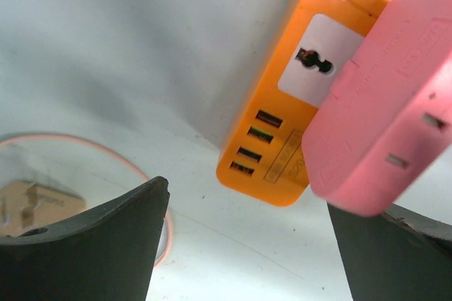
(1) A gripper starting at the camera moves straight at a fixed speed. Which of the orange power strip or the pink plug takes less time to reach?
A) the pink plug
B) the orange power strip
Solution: A
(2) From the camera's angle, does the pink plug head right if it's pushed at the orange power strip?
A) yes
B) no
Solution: B
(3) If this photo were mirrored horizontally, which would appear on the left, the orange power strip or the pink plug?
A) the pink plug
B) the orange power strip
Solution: A
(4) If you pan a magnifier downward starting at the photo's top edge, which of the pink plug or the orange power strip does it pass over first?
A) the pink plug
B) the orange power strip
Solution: B
